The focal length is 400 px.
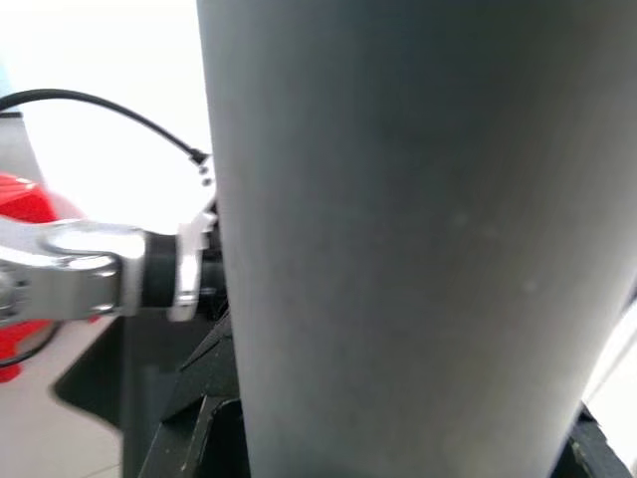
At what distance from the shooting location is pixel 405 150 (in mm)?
41

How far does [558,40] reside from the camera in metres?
0.037

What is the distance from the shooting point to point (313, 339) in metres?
0.053

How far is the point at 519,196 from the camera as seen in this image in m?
0.042

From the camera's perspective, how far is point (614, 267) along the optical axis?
0.047m

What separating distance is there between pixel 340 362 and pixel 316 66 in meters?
0.036

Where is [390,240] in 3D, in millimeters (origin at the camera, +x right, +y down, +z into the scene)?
(8, 1, 45)

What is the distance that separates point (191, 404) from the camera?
65 millimetres

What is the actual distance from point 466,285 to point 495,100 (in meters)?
0.020

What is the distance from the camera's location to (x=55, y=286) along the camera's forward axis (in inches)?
9.00

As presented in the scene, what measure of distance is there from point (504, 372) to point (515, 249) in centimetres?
1.7

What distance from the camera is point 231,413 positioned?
65 mm

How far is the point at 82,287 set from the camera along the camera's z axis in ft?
0.776

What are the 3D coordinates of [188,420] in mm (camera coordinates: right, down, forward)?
(-21, 29, 63)

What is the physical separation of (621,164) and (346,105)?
1.15 inches

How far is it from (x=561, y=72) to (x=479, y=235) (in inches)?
0.69

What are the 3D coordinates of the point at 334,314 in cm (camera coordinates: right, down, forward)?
(0.2, 1.0, 5.0)

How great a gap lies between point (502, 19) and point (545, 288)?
29 millimetres
